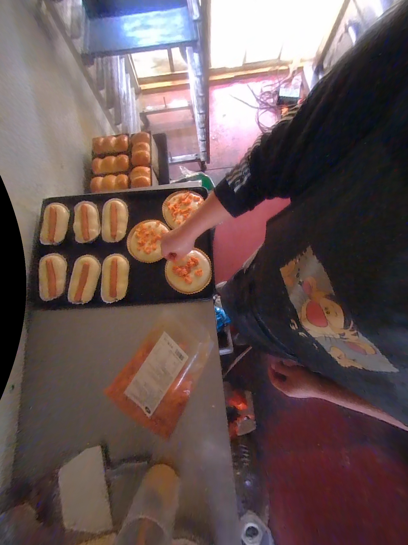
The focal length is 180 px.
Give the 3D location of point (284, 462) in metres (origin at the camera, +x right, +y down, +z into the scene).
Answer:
(0.506, 1.191, 1.125)

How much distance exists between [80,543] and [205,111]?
1.975 metres

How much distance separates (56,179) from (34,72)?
2.339ft

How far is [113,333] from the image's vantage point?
60.1 cm

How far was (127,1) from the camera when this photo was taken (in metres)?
0.963

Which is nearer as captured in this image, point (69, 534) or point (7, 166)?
point (69, 534)

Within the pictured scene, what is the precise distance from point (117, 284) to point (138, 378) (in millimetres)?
285

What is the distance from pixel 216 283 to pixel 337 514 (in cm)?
149.9

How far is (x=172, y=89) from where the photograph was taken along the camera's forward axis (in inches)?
79.31

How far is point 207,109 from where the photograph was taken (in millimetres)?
1230

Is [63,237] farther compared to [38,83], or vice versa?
[38,83]

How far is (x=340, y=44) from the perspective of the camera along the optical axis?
1.263 m

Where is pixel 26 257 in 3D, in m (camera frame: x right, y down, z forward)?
(-0.586, -0.051, 0.591)

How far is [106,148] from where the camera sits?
3.086 ft

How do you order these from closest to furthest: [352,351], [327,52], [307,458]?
[352,351], [307,458], [327,52]

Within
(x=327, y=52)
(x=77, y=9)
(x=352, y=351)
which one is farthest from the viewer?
(x=327, y=52)

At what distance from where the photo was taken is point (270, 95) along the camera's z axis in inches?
73.93

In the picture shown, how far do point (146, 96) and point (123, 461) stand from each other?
9.566 ft

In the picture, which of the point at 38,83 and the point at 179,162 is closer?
the point at 38,83

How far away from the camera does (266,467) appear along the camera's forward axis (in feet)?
3.511

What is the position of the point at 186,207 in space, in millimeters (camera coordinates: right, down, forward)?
(-59, -224, 621)

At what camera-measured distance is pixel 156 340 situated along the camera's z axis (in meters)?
0.547

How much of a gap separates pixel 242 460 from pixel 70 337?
4.023 ft
